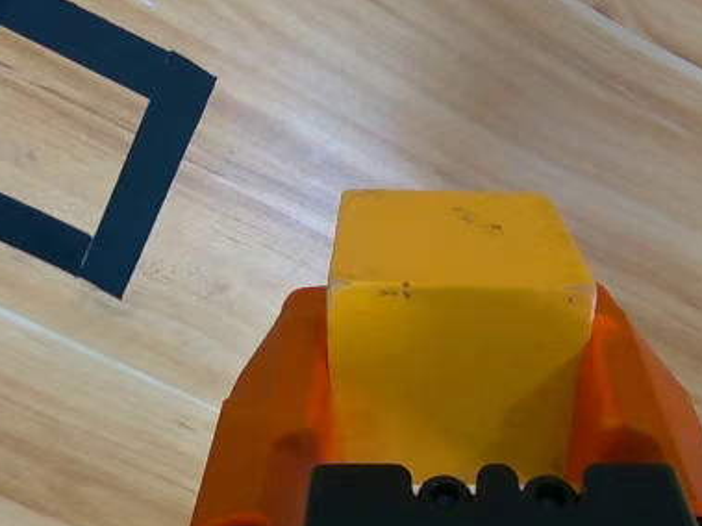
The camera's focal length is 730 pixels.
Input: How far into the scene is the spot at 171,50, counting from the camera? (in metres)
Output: 0.280 m.
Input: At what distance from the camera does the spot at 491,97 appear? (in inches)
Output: 10.7 in.
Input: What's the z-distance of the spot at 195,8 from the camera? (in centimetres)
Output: 27.4 cm.
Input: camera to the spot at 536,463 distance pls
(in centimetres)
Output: 12.8 cm.
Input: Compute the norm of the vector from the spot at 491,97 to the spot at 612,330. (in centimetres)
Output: 16.9 cm.
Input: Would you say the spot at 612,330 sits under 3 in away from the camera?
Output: No.
